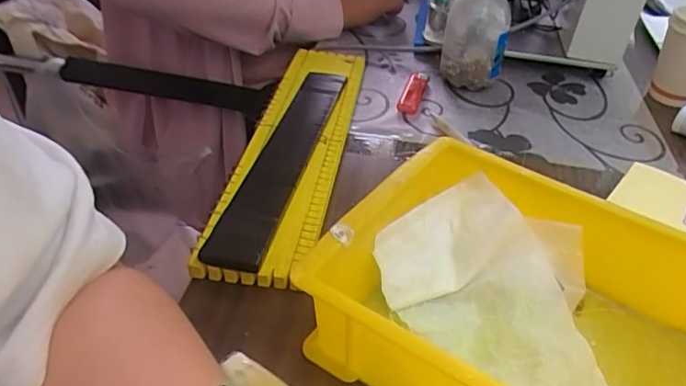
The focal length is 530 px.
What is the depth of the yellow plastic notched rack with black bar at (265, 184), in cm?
48.7
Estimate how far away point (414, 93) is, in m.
0.582
